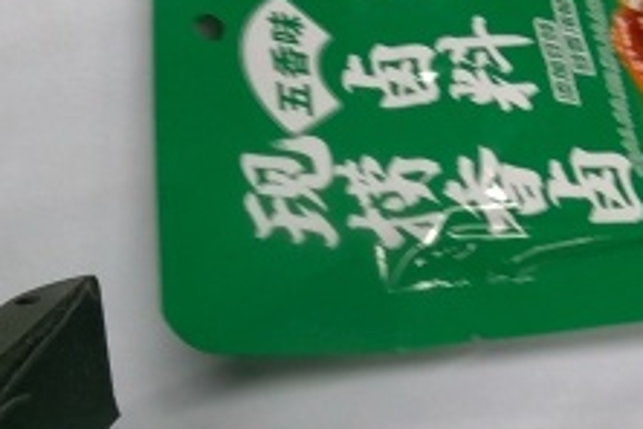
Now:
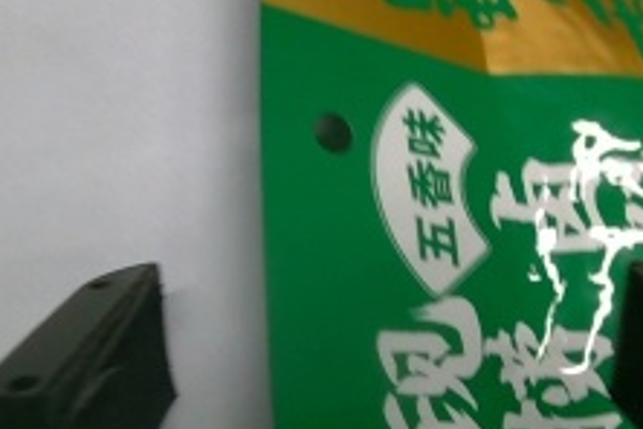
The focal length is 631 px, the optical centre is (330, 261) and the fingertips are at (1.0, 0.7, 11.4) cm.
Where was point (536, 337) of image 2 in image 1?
[379, 166]
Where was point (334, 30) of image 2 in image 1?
out of view
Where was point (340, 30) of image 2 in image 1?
out of view
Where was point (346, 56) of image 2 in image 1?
out of view
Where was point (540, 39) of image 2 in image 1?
out of view
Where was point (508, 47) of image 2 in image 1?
out of view
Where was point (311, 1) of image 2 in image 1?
out of view
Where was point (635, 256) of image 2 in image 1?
[462, 106]
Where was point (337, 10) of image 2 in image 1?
out of view
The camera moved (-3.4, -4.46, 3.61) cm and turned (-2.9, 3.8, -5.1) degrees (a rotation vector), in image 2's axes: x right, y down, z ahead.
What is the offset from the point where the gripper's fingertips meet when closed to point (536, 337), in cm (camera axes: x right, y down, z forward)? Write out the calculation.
In image 1: (379, 166)
Lens distortion: small
With the camera's turn undone = (379, 166) rotated by (2.9, -3.8, 5.1) degrees = (347, 136)
Disparity in y = 136 - 337 = -201 px
Pixels from centre = 136 - 261 = -125 px
Depth = (focal length × move down - pixels from centre × move ahead) / disparity = (631 × (-4.46) - (-125) × 3.61) / (-201) = (-2814.26 - (-451.25)) / (-201) = -2363.01 / (-201) = 11.8 cm
Right of the camera = (x - centre x) × depth / focal length = (536 - 330) × 11.8 / 631 = 3.9 cm
Down from the camera = (y - centre y) × depth / focal length = (337 - 261) × 11.8 / 631 = 1.4 cm
From the fingertips = (right, down, depth) - fingertips = (3.9, 1.4, 11.8) - (1.0, 0.7, 11.4) = (2.9, 0.7, 0.4) cm
Between the fingers? maybe
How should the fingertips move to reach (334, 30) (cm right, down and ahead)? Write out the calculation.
In image 1: out of view, so can't triangulate
Depth ≈ 11.9 cm
Right of the camera = (x - centre x) × depth / focal length = (334 - 330) × 11.9 / 631 = 0.1 cm
Down from the camera = (y - centre y) × depth / focal length = (30 - 261) × 11.9 / 631 = -4.4 cm
From the fingertips = (right, down, depth) - fingertips = (0.1, -4.4, 11.9) - (1.0, 0.7, 11.4) = (-0.9, -5.1, 0.5) cm
Between the fingers? no
